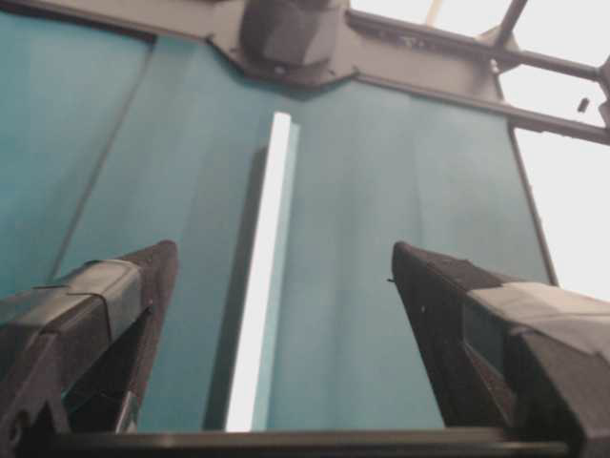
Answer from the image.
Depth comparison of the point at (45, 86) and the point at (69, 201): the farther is the point at (45, 86).
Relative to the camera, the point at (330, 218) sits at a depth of 59.0 cm.
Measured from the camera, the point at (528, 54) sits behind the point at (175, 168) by 34.0 cm.
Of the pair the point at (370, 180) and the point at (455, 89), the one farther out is the point at (455, 89).
